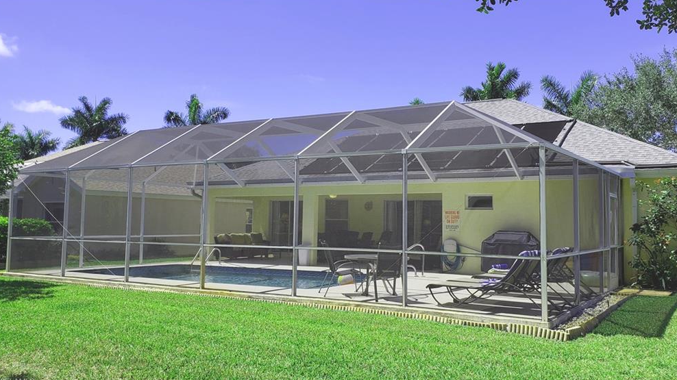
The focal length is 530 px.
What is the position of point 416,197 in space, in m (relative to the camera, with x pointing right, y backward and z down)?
(1.78, -12.01, 0.17)

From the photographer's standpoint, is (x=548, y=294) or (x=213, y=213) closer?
(x=548, y=294)

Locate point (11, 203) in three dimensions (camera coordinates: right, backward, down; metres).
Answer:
(-7.46, -12.06, 0.30)

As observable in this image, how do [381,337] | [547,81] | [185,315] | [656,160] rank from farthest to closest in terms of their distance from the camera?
[547,81], [656,160], [185,315], [381,337]

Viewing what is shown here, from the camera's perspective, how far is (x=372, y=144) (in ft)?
30.5

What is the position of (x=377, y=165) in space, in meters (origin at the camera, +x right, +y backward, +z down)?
(0.89, -11.91, -0.56)

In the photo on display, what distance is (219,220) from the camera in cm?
1525

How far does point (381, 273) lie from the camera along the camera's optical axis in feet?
28.7

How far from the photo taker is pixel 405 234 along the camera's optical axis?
301 inches

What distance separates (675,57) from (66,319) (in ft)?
81.9

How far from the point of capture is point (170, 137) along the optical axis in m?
11.8

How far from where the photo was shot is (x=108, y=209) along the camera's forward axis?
1355 centimetres

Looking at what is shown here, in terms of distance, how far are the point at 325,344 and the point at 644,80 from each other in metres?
22.7

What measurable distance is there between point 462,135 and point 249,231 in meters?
7.04

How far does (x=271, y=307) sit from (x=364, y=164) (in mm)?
4749

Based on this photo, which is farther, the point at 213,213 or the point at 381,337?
the point at 213,213

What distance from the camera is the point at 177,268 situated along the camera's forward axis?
39.8 ft

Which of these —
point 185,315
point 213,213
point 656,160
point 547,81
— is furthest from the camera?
point 547,81

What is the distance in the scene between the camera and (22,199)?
12.1 metres

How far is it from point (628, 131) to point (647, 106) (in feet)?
4.31

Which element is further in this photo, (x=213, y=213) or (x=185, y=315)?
(x=213, y=213)

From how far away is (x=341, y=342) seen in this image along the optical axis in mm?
5783

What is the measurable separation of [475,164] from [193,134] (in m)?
6.25
